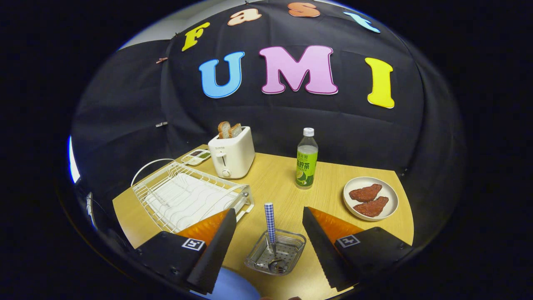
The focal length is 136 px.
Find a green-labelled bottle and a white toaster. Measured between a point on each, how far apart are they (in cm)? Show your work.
Green-labelled bottle: pixel (307, 160), depth ≈ 35.1 cm
White toaster: pixel (232, 154), depth ≈ 42.2 cm
Difference in the image plane ≈ 21.9 cm
Depth difference = 42.2 − 35.1 = 7.1 cm
Straight-line distance = √(difference in the image plane² + depth difference²) = √(21.9² + 7.1²) = 23.0 cm
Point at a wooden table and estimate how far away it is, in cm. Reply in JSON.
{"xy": [266, 183], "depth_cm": 44.7}
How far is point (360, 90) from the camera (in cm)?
42.1
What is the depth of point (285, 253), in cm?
21.1
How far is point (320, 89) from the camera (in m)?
0.482
